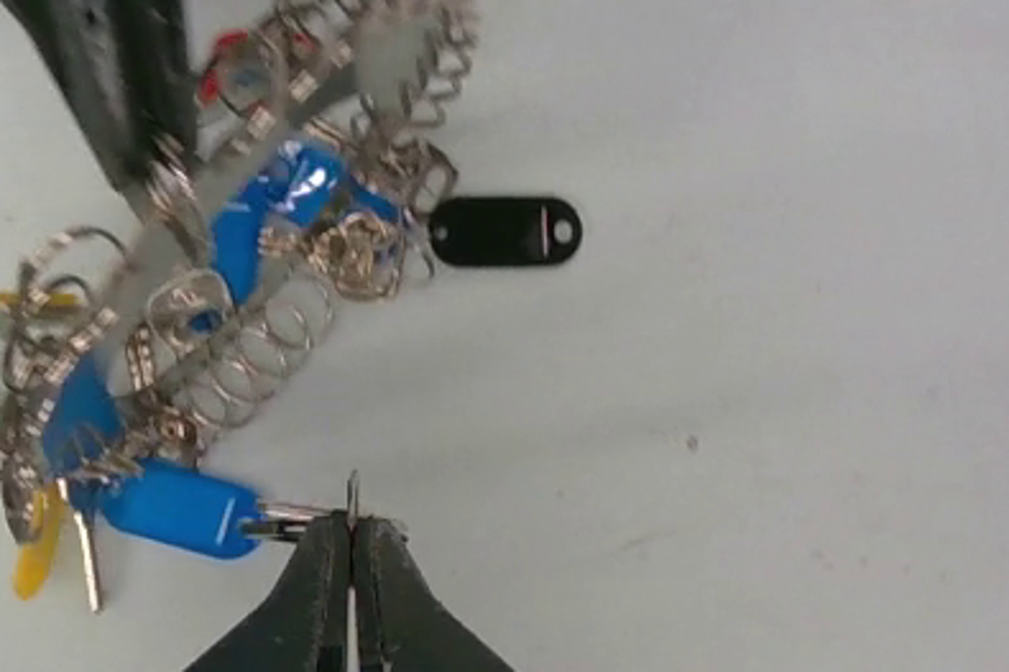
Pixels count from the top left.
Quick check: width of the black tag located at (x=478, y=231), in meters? 0.021 meters
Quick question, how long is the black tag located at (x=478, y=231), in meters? 0.049 meters
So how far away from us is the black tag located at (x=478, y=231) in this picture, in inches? 12.0 inches
